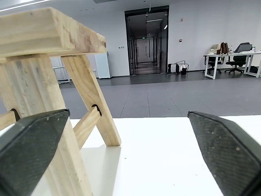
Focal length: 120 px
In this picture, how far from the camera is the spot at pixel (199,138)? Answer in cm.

About 8.2 cm

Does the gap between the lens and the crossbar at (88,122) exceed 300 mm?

No

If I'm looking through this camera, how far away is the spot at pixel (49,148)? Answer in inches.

About 2.9 in

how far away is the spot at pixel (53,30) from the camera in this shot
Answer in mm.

About 83 mm

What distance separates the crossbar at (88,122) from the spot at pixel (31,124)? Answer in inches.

About 5.3 in

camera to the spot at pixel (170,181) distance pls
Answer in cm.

About 20.1 cm

